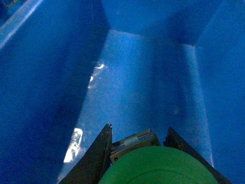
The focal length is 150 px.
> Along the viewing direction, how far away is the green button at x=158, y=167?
Its depth is about 2.3 in.
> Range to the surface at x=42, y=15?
Looks like 8.1 in.
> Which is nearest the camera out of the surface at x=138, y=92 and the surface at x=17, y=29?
The surface at x=17, y=29 is closest.
